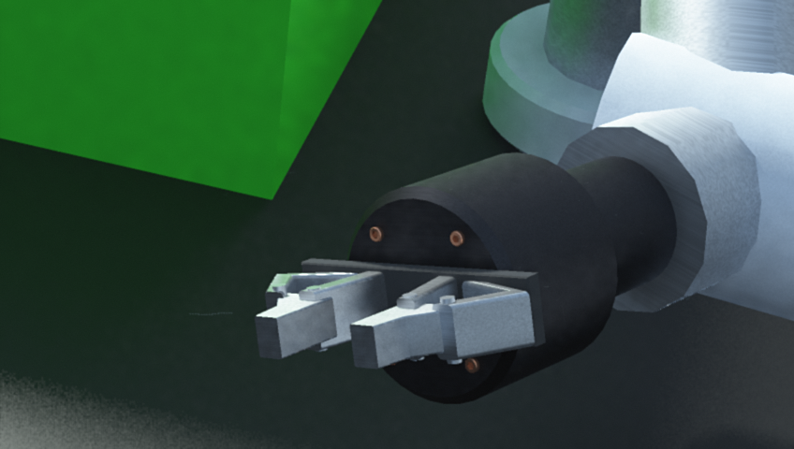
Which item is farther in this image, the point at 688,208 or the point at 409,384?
the point at 688,208

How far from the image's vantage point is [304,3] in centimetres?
104.5

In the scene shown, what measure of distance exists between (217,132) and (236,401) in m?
0.156

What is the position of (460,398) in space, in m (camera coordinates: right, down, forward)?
(0.021, 0.057, 0.791)

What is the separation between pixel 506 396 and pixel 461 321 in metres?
0.237

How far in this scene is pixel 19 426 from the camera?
922mm

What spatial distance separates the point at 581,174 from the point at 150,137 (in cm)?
28.6

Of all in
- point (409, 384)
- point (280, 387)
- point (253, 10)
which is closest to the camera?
point (409, 384)

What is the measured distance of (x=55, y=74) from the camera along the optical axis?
1064mm

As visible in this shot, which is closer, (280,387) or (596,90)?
(280,387)

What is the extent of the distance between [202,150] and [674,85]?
0.254m

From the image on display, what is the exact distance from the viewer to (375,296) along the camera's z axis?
788 mm

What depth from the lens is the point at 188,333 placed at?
0.983 m

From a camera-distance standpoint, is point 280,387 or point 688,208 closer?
point 688,208

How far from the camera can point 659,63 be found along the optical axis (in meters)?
0.902

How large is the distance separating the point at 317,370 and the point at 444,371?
187 mm

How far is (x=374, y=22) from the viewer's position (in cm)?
121.5

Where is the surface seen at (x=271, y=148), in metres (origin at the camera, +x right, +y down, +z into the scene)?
(-0.055, -0.033, 1.057)

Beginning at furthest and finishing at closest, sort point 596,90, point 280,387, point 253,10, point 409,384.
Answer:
point 596,90
point 253,10
point 280,387
point 409,384

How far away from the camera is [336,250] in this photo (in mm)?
1044

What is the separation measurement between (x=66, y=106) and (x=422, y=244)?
331mm

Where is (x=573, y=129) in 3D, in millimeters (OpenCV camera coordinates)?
(80, -43, 1099)

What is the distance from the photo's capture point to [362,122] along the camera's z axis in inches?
44.66
